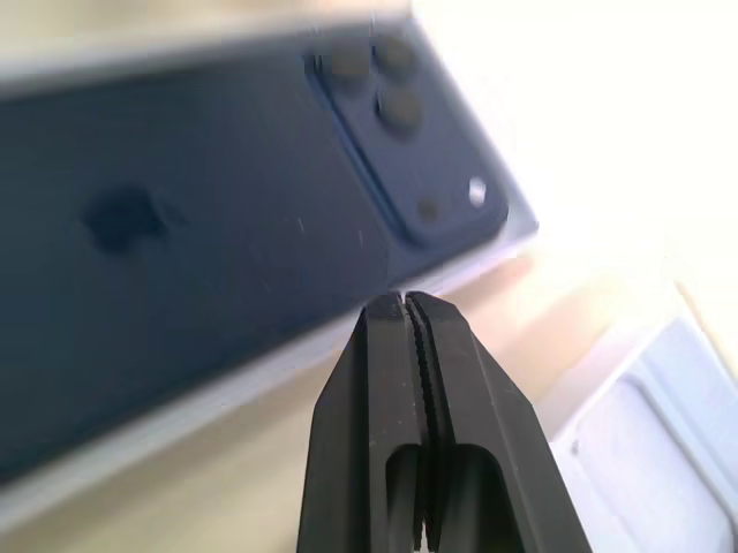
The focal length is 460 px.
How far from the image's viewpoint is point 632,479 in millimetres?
153

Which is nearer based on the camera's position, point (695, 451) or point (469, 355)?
point (469, 355)

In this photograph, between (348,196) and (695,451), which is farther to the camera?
(695,451)

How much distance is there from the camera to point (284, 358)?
10.6 centimetres

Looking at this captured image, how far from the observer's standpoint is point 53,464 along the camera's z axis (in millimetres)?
91

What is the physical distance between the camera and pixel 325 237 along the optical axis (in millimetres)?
115

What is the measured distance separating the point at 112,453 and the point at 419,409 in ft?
0.232

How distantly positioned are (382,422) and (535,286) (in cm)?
12.5

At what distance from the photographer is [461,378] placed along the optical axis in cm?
6.7

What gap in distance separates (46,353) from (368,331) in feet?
0.217

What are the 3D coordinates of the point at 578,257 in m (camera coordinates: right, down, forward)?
(0.087, -0.007, 0.182)

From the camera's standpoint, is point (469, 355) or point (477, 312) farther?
point (477, 312)

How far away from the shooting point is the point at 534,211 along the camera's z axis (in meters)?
0.180

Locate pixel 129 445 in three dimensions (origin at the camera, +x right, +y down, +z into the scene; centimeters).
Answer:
(-5.0, 3.6, 9.6)

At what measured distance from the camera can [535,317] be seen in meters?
0.163

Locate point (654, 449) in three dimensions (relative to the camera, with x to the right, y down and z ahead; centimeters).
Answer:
(10.5, 6.3, 16.1)

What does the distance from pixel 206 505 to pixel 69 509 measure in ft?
0.094

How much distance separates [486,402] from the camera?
6.4 cm

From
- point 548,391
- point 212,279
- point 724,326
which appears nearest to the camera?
point 212,279

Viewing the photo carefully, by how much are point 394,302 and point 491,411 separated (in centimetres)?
3.1

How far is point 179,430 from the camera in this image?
10.3 cm

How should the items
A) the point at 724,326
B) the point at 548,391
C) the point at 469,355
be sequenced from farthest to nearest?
the point at 724,326, the point at 548,391, the point at 469,355

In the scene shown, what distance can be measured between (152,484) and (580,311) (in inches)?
5.99
